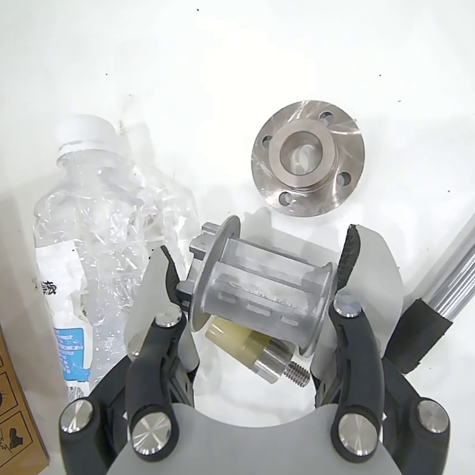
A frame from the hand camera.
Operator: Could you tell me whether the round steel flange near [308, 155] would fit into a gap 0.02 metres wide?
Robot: no
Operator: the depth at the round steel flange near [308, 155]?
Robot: 124 millimetres
